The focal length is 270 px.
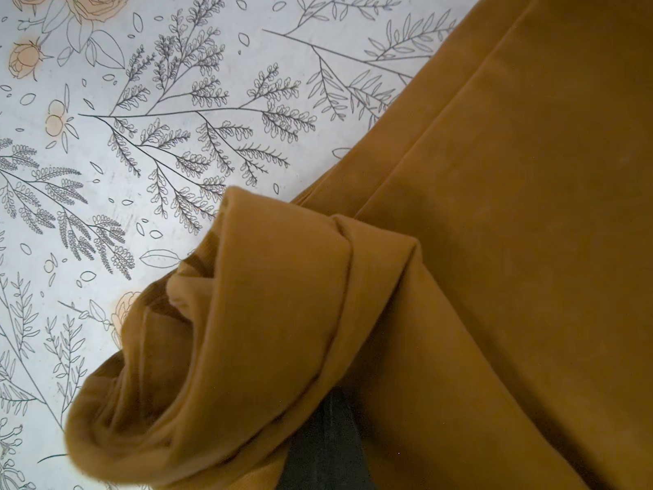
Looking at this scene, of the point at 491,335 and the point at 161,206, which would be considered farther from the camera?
the point at 161,206

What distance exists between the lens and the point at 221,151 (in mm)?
122

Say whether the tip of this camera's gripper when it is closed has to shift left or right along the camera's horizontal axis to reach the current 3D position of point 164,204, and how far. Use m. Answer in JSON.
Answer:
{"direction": "left", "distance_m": 0.073}

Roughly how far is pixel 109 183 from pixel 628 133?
0.685 feet

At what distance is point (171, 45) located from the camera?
126 mm

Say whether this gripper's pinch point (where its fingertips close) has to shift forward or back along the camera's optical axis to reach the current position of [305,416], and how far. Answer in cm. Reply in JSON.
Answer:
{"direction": "back", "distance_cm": 2.1}

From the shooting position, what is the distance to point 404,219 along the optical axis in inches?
4.11

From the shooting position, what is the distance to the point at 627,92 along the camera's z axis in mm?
95

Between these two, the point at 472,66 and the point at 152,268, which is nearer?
the point at 472,66

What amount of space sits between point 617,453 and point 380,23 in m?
0.166

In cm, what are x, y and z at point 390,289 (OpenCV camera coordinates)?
(2.0, 1.3, 8.6)

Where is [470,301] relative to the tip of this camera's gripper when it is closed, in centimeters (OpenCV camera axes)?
(5.4, -3.2, 0.4)

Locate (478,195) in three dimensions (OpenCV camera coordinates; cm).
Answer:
(5.4, -1.7, 10.0)

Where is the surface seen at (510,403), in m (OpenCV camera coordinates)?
(0.059, 0.048, 0.091)

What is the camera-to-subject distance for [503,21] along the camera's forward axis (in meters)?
0.103

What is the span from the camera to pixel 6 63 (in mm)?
138

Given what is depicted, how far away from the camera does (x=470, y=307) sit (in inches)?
3.90

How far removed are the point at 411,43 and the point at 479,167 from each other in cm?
5.5

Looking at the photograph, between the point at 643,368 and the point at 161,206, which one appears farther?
the point at 161,206

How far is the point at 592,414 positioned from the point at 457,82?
0.117 meters

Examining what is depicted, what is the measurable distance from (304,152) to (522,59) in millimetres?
85

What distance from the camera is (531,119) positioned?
9.9 centimetres

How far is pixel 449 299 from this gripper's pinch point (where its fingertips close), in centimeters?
5.7

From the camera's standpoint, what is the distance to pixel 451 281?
3.94 inches
